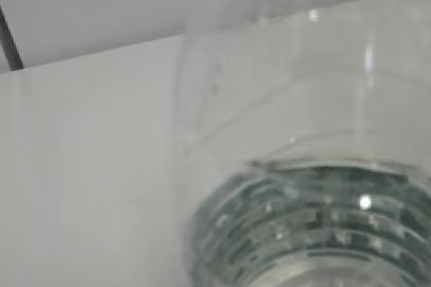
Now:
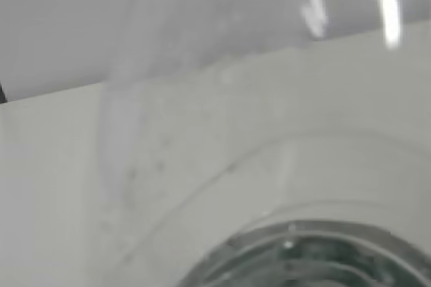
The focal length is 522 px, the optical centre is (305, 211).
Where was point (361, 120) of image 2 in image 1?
[352, 84]
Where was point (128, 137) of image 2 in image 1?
[137, 100]
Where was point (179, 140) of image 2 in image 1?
[184, 103]
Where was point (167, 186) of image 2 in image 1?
[174, 143]
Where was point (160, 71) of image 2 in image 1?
[165, 40]
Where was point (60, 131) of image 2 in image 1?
[74, 94]
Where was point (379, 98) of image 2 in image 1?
[370, 64]
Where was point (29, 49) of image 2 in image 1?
[43, 18]
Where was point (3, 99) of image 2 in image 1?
[20, 65]
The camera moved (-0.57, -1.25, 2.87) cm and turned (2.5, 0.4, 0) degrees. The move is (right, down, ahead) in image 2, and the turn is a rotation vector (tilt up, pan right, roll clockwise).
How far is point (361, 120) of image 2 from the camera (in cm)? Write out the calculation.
In image 1: (352, 84)
Lens distortion: small
Corrected for the turn = (352, 84) rotated by (-2.5, -0.4, 0) degrees = (348, 108)
Shift in x = 348 − 361 = -13 px
Pixels from centre = 348 − 305 = 43 px
Depth = (focal length × move right − pixels from centre × move ahead) ÷ shift = (522 × (-0.57) − 43 × 2.87) ÷ (-13) = (-297.54 − 123.41) ÷ (-13) = -420.95 ÷ (-13) = 32.4 cm
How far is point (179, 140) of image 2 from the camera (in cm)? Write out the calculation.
In image 1: (184, 103)
Lens distortion: small
Corrected for the turn = (184, 103) rotated by (-2.5, -0.4, 0) degrees = (181, 126)
Shift in y = 126 − 140 = -14 px
Pixels from centre = 126 − 211 = -85 px
Depth = (focal length × move down − pixels from centre × move ahead) ÷ shift = (522 × (-1.25) − (-85) × 2.87) ÷ (-14) = (-652.5 − (-243.95)) ÷ (-14) = -408.55 ÷ (-14) = 29.2 cm
